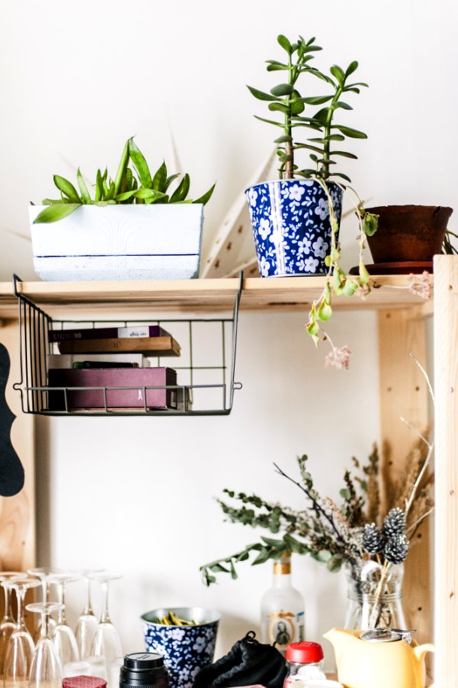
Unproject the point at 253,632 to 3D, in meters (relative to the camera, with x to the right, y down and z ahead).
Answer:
(0.04, 0.47, 1.27)

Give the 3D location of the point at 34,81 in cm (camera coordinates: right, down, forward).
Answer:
(-37, -50, 151)

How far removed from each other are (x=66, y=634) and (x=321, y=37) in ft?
3.93

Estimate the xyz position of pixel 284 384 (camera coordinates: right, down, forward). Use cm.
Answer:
(11, 8, 149)

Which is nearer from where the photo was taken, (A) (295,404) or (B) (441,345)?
(B) (441,345)

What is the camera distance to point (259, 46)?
1.51 meters

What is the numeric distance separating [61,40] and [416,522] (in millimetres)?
1110

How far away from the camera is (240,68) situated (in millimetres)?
1509

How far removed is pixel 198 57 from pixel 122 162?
0.43 meters

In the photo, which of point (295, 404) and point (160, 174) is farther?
point (295, 404)

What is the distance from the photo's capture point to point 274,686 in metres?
1.22

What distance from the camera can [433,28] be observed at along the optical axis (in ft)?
4.97

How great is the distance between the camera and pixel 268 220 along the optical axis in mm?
1181

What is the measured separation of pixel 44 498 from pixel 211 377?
387 mm

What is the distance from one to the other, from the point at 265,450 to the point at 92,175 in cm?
61

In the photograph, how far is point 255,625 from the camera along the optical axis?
1.46 metres

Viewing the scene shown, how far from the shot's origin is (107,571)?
57.8 inches

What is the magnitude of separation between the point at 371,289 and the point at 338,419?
401 mm

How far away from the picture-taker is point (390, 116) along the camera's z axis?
1.51 m

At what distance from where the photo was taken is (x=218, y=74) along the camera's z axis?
151 centimetres
